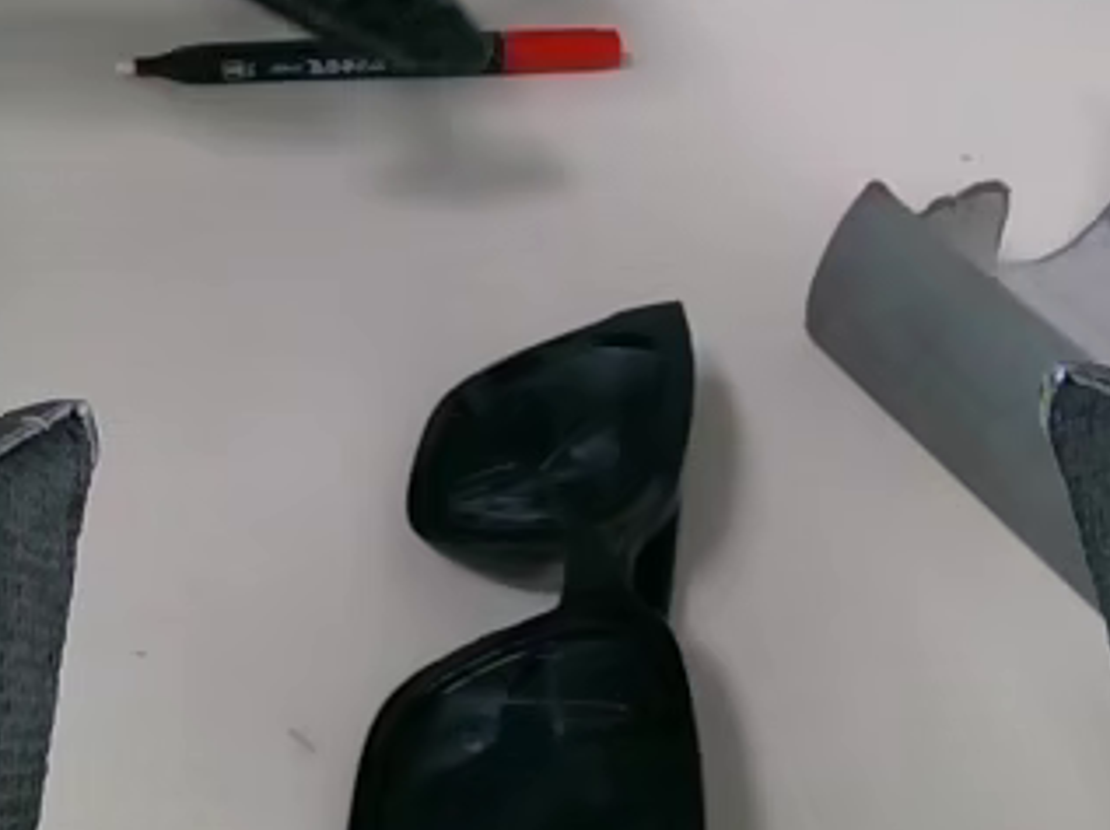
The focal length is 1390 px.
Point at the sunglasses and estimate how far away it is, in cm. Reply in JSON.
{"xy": [537, 691], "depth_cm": 19.8}
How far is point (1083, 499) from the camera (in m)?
0.096
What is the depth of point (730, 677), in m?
0.223
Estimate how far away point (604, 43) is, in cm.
37.0
